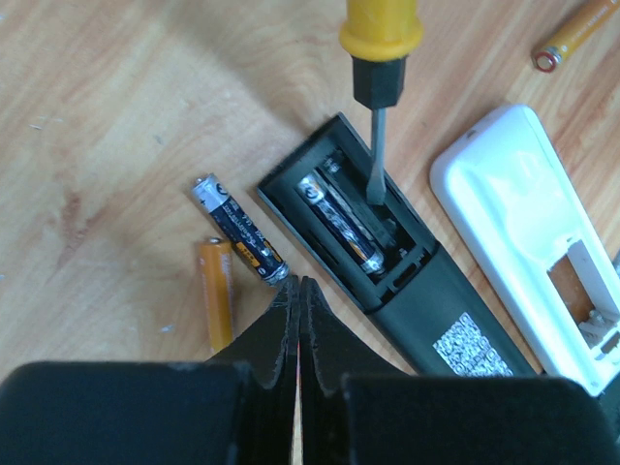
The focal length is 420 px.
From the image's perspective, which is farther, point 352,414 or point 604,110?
point 604,110

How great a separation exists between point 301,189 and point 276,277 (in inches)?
1.27

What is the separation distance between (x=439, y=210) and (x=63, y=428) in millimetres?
157

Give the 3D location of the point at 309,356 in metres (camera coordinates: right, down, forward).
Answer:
(0.000, 0.024, 0.081)

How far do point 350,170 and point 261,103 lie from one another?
0.123ft

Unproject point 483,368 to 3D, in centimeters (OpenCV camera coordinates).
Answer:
(7.0, 5.5, 16.8)

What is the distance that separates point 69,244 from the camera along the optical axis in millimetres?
127

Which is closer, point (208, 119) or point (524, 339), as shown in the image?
point (208, 119)

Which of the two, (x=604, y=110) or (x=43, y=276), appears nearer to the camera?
(x=43, y=276)

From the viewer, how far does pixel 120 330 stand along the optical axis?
0.14 m

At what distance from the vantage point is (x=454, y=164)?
153 mm

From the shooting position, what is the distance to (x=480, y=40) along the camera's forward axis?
0.538 feet

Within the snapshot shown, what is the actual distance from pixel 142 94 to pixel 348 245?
82mm

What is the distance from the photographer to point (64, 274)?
0.13 metres

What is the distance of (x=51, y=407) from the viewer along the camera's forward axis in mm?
30

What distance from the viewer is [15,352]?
12.7 cm

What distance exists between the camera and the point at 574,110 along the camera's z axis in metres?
0.18
